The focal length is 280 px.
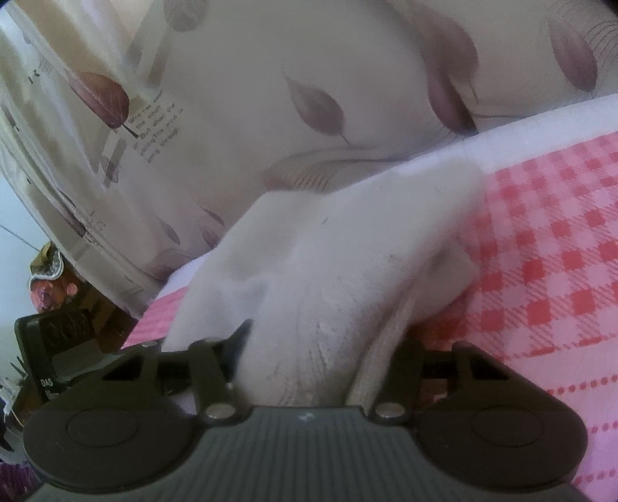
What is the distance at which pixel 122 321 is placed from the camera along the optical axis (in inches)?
39.60

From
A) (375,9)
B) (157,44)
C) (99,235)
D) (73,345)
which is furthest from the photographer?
(99,235)

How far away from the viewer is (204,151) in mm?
405

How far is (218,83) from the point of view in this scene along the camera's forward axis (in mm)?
321

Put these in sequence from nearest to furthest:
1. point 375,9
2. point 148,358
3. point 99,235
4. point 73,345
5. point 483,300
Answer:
point 148,358
point 483,300
point 73,345
point 375,9
point 99,235

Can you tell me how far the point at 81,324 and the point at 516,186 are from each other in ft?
1.22

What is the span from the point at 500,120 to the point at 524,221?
0.468ft

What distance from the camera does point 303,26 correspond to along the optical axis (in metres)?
0.23

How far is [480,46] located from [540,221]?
15.4 cm

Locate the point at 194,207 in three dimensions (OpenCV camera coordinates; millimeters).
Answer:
(-220, -90, 543)

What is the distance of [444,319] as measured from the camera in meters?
0.14

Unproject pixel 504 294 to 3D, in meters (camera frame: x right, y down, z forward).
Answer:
(0.106, 0.023, 0.125)

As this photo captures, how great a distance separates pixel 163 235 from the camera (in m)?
0.68

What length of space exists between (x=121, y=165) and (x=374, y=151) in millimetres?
537

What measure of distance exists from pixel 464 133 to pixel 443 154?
0.04 meters

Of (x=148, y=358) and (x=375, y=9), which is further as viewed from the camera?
(x=375, y=9)

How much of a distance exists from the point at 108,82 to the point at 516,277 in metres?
0.54

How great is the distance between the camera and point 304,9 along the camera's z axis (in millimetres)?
218

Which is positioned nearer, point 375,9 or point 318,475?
point 318,475

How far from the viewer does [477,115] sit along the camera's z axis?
224 millimetres

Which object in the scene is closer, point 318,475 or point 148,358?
point 318,475

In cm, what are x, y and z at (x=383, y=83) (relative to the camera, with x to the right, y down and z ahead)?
(8.3, -17.7, 25.6)

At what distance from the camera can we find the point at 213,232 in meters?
0.58
